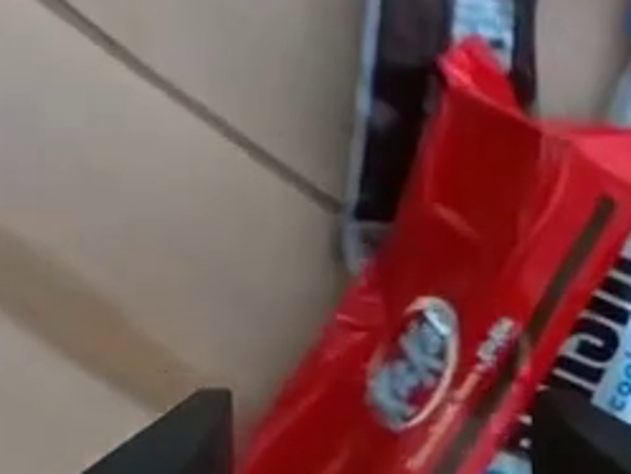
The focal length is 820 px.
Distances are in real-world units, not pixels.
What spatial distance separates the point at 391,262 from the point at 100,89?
0.053m

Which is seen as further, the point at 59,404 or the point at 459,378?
the point at 59,404

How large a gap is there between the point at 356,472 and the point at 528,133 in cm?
5.4

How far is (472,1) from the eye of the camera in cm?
11.9

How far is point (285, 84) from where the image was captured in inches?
5.14

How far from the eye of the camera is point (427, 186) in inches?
4.53

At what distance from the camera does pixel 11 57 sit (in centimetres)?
12.9

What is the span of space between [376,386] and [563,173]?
0.039 metres

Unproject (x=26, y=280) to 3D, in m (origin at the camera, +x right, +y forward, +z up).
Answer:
(-0.046, 0.132, -0.007)

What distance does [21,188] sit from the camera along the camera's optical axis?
0.429 feet

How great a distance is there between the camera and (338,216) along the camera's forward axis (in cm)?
13.2

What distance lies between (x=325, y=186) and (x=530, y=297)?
0.125ft

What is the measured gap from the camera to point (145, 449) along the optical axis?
84mm

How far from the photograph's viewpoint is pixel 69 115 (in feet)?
0.427

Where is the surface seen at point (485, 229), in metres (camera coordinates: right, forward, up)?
(0.023, 0.112, 0.001)

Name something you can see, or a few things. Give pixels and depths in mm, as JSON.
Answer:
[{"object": "glossy red bar", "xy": [444, 363], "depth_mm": 113}]
